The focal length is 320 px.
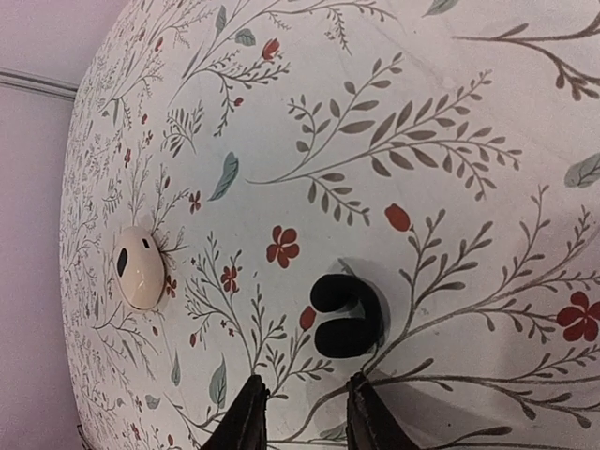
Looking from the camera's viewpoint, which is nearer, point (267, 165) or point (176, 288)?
point (267, 165)

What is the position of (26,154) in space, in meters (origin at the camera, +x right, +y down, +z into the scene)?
(-0.577, -0.144, 0.489)

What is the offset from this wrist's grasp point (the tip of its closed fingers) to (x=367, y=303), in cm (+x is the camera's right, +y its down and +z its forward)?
(1.9, -2.7, 0.2)

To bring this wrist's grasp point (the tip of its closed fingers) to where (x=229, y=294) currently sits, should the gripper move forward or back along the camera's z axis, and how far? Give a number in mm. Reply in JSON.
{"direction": "forward", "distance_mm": 49}

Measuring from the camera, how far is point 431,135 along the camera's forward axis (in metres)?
0.089

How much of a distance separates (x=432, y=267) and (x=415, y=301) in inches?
0.45

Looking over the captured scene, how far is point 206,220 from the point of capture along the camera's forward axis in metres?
0.157

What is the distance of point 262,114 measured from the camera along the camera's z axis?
137 mm

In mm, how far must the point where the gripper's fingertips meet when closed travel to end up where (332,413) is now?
23

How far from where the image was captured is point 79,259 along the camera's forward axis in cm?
35.1

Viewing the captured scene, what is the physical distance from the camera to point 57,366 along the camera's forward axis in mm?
459

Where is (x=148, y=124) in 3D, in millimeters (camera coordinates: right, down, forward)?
(-118, -76, 220)

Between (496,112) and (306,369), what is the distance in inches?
4.27

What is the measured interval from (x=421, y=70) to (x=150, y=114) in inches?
8.14

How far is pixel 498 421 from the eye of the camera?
2.66 inches

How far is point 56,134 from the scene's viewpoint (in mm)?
546

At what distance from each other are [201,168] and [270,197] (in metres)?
0.057

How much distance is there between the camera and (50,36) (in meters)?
0.400

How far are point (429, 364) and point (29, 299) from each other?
680mm

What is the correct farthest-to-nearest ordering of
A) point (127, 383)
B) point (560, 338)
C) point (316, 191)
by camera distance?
point (127, 383), point (316, 191), point (560, 338)

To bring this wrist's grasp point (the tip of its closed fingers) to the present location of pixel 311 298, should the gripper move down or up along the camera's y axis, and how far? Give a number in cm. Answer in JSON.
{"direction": "up", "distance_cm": 2.7}

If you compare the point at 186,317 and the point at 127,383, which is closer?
the point at 186,317

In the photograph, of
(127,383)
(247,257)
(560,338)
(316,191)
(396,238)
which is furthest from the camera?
(127,383)

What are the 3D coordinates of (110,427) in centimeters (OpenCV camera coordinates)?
(-22.9, 24.6, 28.1)

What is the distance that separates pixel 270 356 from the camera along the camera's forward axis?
0.124 metres

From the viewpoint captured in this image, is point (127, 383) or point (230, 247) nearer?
point (230, 247)

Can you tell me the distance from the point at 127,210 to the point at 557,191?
266 millimetres
